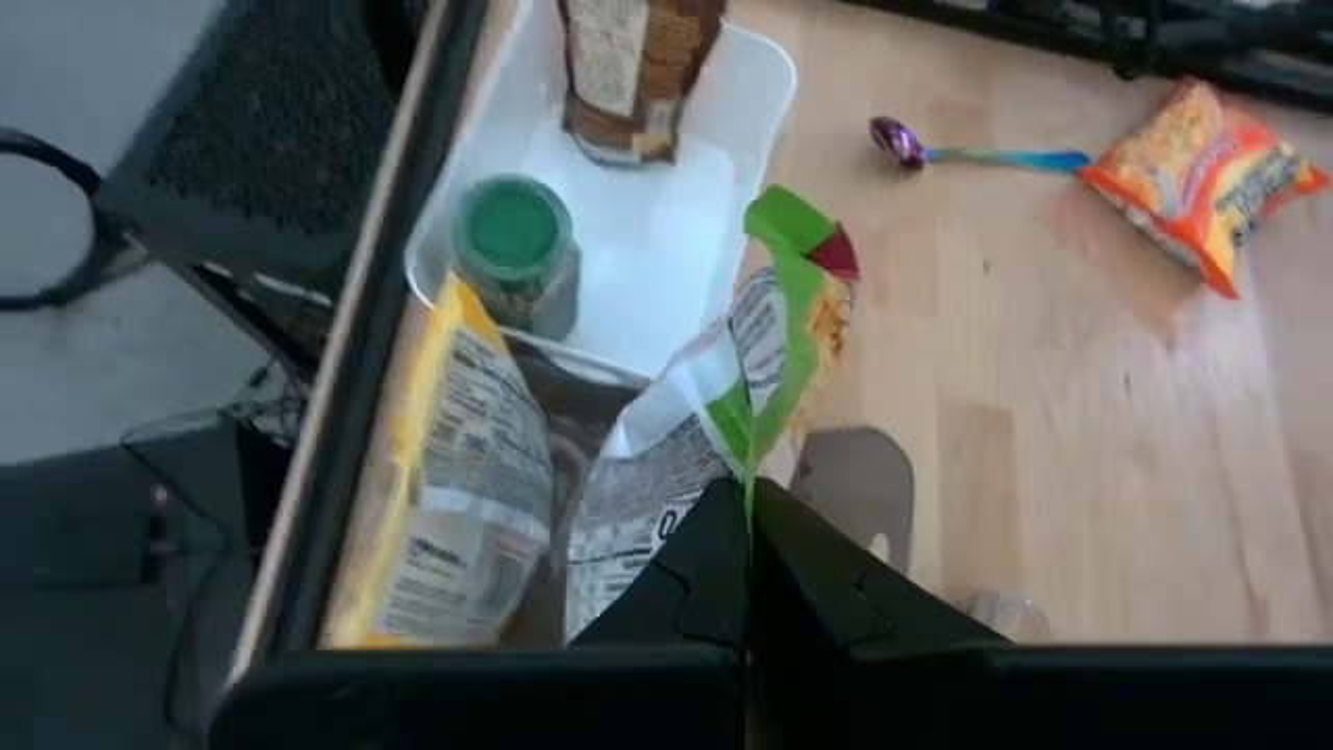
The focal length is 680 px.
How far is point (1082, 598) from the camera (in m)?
0.362
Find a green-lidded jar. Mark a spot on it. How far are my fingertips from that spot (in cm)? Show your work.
Where the fingertips would meet: at (734, 500), depth ≈ 11.0 cm
Green-lidded jar: at (515, 248), depth ≈ 25.0 cm
Ahead = object depth − fingertip depth = 25.0 − 11.0 = 14.0 cm
Right of the fingertips ≈ -6.8 cm
Down from the fingertips ≈ -6.8 cm
Distance = √(ahead² + right² + down²) = √(14.0² + (-6.8)² + (-6.8)²) = 17.0 cm
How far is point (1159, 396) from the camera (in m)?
0.412
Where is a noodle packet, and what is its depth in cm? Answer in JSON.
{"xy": [1200, 173], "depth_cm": 42.9}
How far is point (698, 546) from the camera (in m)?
0.079
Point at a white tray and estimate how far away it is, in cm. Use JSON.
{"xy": [659, 230], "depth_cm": 38.6}
